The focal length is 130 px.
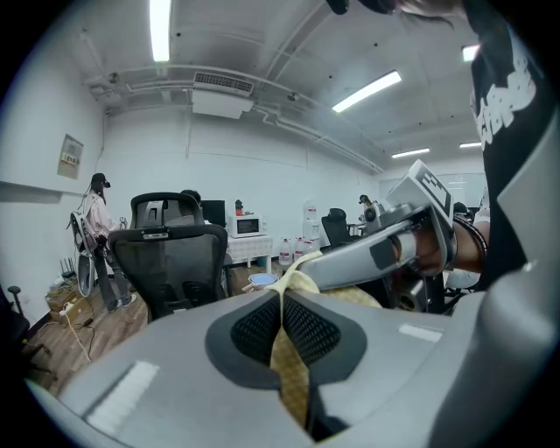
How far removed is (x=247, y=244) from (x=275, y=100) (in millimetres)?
2684

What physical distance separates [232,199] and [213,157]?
2.863ft

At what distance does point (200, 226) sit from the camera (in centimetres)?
46.7

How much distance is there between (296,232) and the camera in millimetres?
3078

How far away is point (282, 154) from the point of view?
2.784 meters

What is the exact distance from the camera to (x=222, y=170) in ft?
7.295

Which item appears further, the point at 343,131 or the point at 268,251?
the point at 343,131

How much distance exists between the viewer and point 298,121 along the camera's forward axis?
2.625 meters

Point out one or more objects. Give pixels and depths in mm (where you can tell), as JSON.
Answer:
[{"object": "black office chair", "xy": [165, 262], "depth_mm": 459}, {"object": "yellow garment", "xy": [289, 359]}]

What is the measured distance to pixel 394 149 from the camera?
378.6 cm

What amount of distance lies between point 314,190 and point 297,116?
1.842 metres

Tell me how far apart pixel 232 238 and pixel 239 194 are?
1.211 metres

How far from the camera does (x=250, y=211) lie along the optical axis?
8.318 feet

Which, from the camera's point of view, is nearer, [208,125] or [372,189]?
[208,125]

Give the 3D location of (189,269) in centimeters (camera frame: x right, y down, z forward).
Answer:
(-41.9, 22.0, 52.4)

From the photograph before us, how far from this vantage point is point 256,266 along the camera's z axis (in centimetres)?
258.4

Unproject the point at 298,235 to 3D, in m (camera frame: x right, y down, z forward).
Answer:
(0.443, 0.319, 3.120)

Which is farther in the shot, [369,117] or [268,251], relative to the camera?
[369,117]
